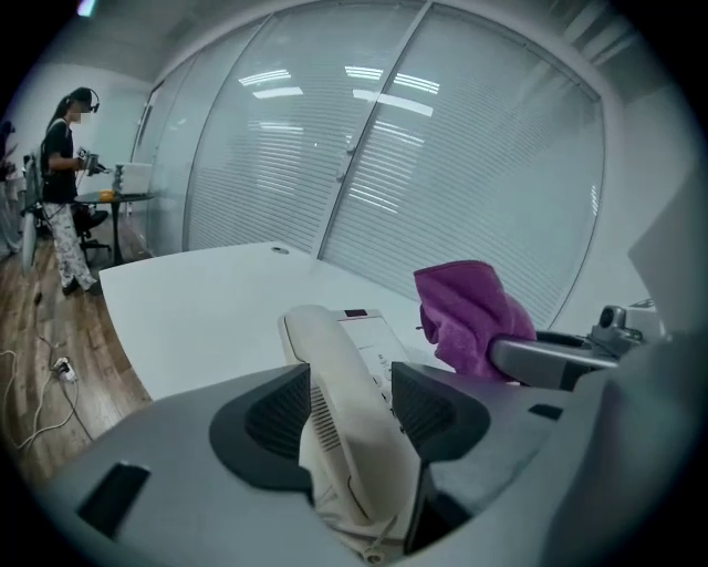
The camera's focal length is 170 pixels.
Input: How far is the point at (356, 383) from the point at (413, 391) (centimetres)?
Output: ~5.4 cm.
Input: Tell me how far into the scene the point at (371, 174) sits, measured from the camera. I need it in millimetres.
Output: ~544 mm.
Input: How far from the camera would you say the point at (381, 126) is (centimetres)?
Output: ~48.2 cm.
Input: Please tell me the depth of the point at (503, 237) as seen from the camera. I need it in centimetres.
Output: ~47.4 cm.
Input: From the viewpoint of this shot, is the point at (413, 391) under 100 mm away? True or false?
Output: True.
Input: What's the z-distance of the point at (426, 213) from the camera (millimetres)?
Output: ~533 mm.
